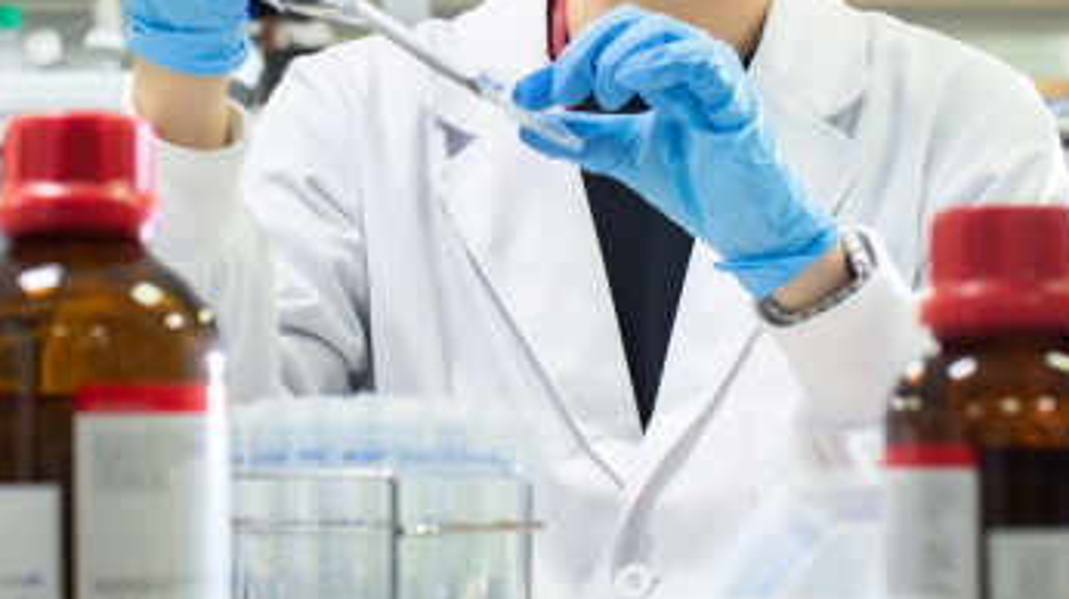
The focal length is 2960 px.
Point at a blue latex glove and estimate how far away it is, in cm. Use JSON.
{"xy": [684, 140], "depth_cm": 125.5}
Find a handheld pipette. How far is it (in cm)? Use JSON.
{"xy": [353, 7], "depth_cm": 123.7}
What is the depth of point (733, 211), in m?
1.228
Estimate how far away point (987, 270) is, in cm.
89.9
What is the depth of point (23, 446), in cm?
90.6
